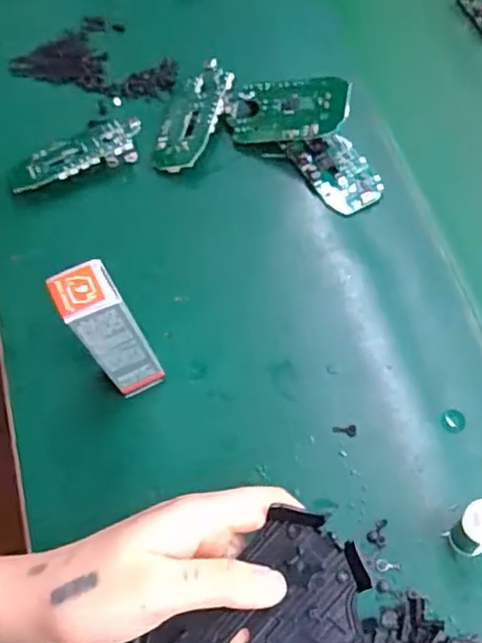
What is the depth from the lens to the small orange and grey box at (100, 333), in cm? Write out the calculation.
Edge pixels: (66, 269), (139, 393)
Actual size parallel to the image plane ~ 8.0 cm
Size in pixels = sqrt((139 - 66)**2 + (393 - 269)**2) = 144 px
Focal length ~ 630 px
Distance = focal length * actual size / size in pixels = 630 * 8.0 / 144 = 35.0 cm
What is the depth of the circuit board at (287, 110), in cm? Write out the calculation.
Edge pixels: (224, 117), (349, 105)
Actual size parallel to the image plane ~ 9.0 cm
Size in pixels = sqrt((349 - 224)**2 + (117 - 105)**2) = 126 px
Distance = focal length * actual size / size in pixels = 630 * 9.0 / 126 = 45.0 cm
